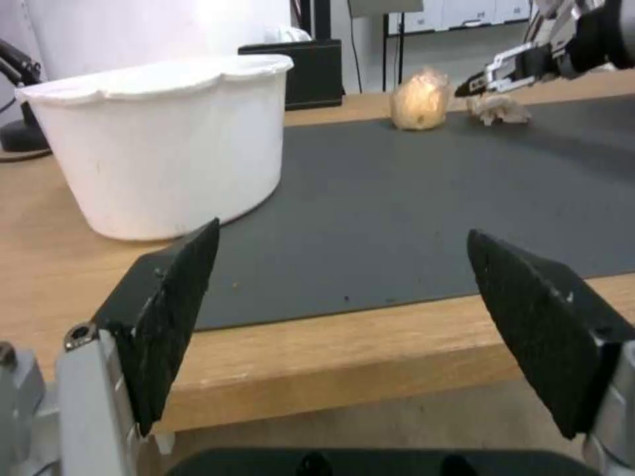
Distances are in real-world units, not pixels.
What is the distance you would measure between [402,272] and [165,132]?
0.581 ft

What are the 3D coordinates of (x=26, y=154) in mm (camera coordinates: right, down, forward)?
(-470, -102, 517)

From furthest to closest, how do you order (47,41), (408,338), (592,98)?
(47,41) → (592,98) → (408,338)

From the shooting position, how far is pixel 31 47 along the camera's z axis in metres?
0.65

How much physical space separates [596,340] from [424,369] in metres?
0.11

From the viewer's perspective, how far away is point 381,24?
9.036 feet

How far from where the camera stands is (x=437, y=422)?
1.03 meters

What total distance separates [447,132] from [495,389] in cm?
93.6

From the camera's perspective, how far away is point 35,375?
0.07 m

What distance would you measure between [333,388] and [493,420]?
1090mm

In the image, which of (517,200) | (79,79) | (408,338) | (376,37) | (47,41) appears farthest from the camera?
(376,37)

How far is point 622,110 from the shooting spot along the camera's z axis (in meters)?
0.49

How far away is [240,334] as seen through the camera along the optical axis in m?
0.18

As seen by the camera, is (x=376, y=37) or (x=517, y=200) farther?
(x=376, y=37)

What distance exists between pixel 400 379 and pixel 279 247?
11.5 centimetres

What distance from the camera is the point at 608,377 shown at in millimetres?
70

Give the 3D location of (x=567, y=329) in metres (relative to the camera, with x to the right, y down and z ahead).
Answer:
(0.061, 0.017, 0.076)

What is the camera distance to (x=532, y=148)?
1.260ft

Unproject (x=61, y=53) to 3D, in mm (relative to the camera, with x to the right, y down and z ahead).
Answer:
(-553, -301, 691)

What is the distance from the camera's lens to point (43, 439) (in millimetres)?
69

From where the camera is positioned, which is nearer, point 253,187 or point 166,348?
point 166,348
